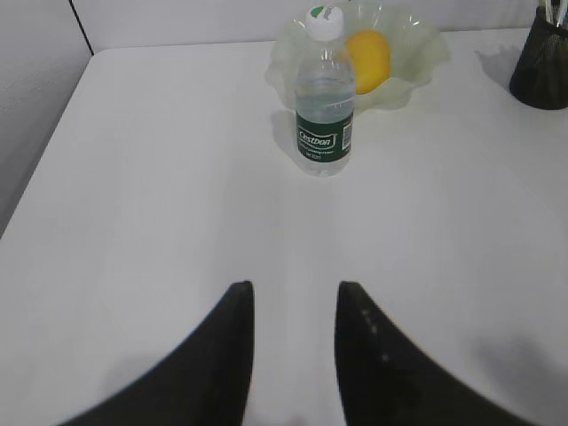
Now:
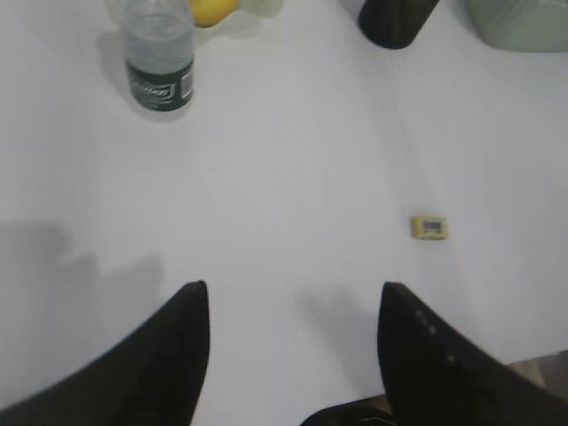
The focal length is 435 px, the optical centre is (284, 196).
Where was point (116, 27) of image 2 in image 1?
[285, 108]
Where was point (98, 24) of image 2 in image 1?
[272, 106]
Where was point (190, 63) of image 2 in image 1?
[351, 114]
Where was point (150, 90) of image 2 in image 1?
[315, 140]
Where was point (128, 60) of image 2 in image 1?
[298, 115]
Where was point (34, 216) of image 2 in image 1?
[214, 246]
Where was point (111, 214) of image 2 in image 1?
[276, 248]
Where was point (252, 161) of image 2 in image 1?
[407, 207]
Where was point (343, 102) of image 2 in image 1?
[500, 156]
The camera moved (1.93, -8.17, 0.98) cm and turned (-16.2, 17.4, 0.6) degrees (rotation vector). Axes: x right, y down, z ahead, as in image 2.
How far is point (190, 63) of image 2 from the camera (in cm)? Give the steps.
Same point in image 1: (351, 114)
Lens distortion: small
With the camera's turn undone = (351, 114) rotated by (16.2, -17.4, -0.6) degrees = (215, -25)
Parallax in y = -25 - 63 = -88 px
Pixels from centre = -25 - 196 = -221 px
Depth = (focal length * move down - pixels from centre * move ahead) / parallax = (435 * (-8.17) - (-221) * 0.98) / (-88) = (-3553.95 - (-216.58)) / (-88) = -3337.37 / (-88) = 37.9 cm
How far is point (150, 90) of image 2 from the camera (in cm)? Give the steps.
Same point in image 1: (315, 140)
Lens distortion: small
With the camera's turn undone = (315, 140) rotated by (16.2, -17.4, -0.6) degrees = (176, 3)
Parallax in y = 3 - 90 = -87 px
Pixels from centre = 3 - 196 = -193 px
Depth = (focal length * move down - pixels from centre * move ahead) / parallax = (435 * (-8.17) - (-193) * 0.98) / (-87) = (-3553.95 - (-189.14)) / (-87) = -3364.81 / (-87) = 38.7 cm
